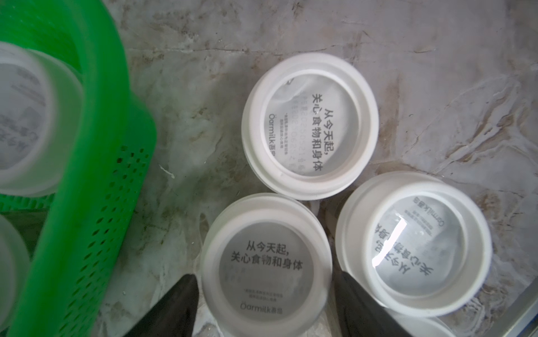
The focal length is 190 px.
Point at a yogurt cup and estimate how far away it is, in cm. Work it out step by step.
Position in the image: (311, 124)
Edges: (246, 102), (374, 149)
Size in pixels = sqrt((374 - 246)^2 + (149 - 102)^2) = 136 px
True size: about 6.7 cm
Distance from the camera = focal length * true size / size in pixels = 190 * 6.7 / 136 = 9.4 cm
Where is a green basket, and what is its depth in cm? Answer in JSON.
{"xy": [70, 29], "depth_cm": 7.4}
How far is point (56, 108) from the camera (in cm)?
8.8
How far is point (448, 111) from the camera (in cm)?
16.9
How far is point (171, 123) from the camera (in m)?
0.169
